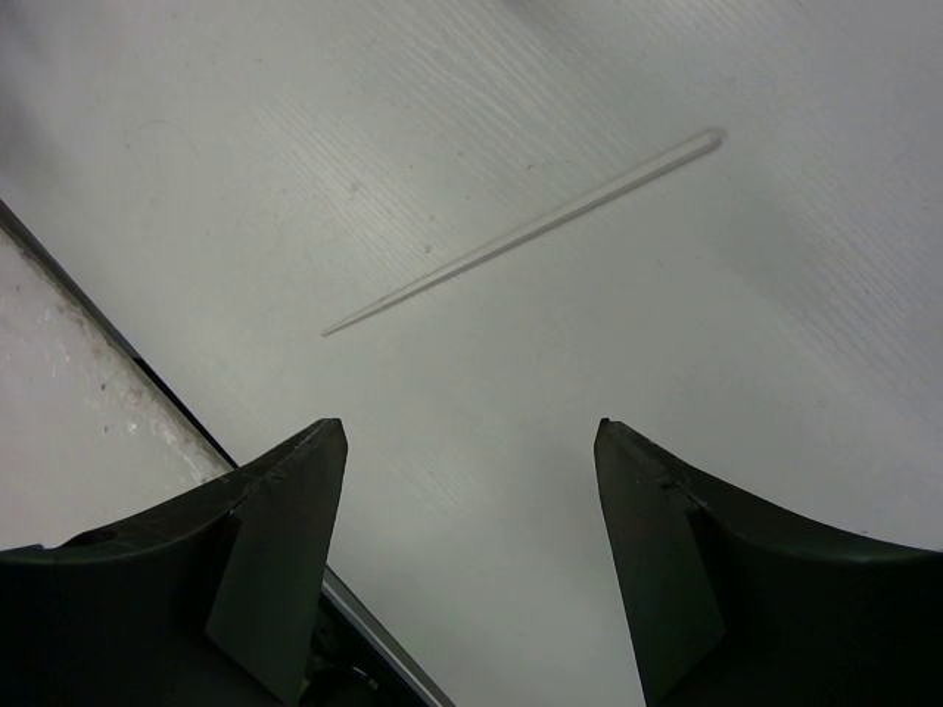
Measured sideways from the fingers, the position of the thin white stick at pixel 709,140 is 0.100 m to the right.
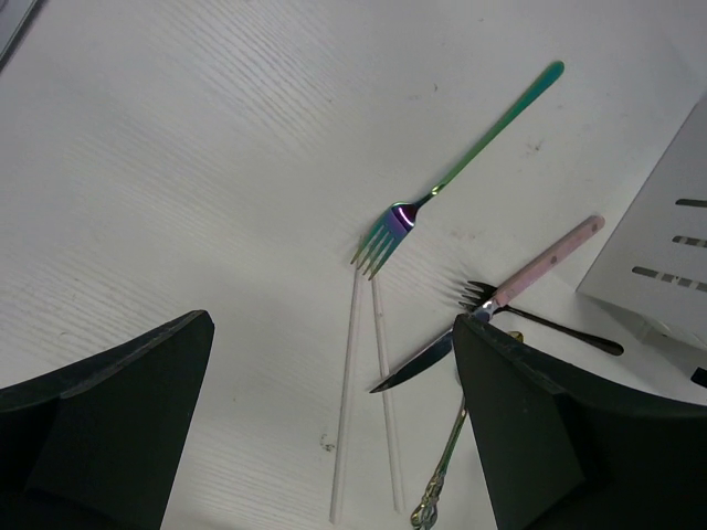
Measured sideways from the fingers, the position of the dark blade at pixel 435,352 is 0.071 m to the right.
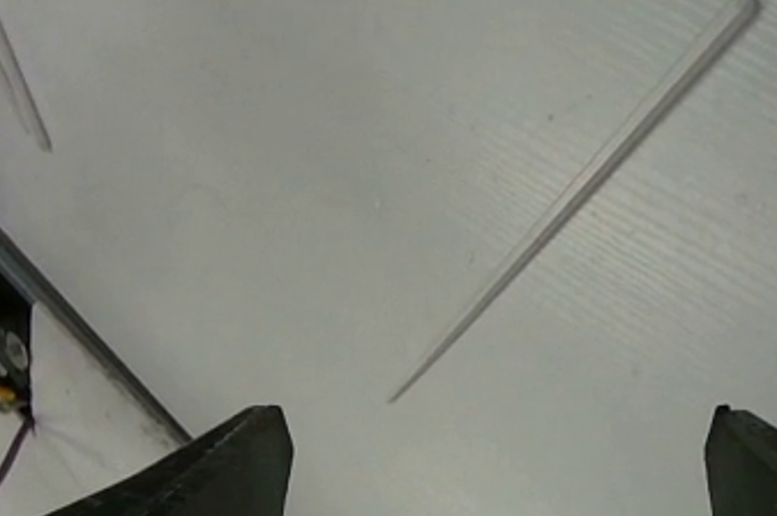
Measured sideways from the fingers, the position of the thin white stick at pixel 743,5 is 0.070 m to the right.
